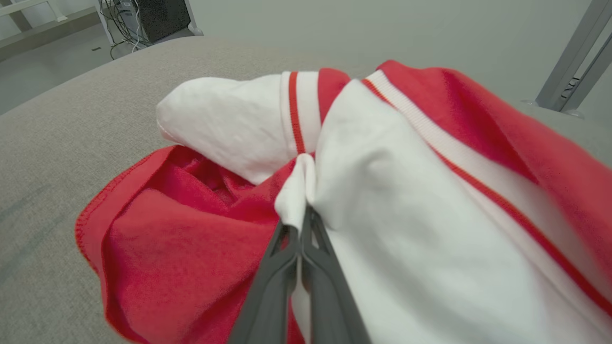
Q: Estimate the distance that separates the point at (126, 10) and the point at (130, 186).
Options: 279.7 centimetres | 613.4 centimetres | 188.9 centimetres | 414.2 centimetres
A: 188.9 centimetres
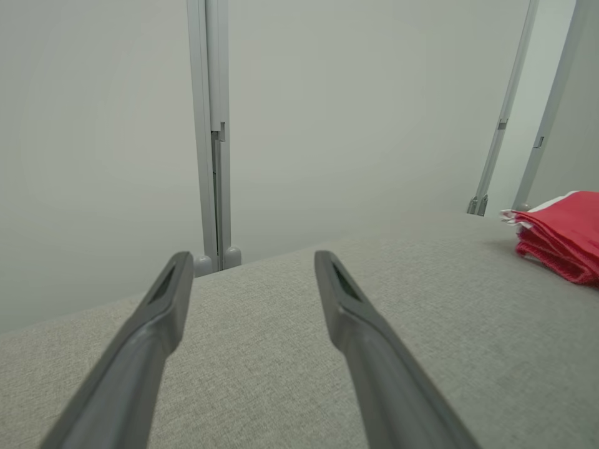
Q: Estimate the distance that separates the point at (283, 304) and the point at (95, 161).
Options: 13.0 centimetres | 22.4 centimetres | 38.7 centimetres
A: 38.7 centimetres
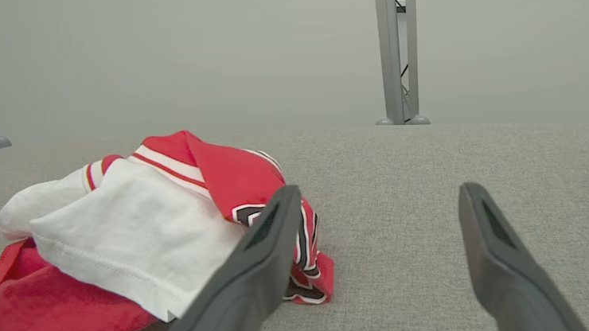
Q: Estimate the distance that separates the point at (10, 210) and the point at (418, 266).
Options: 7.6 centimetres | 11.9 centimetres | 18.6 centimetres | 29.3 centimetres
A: 29.3 centimetres
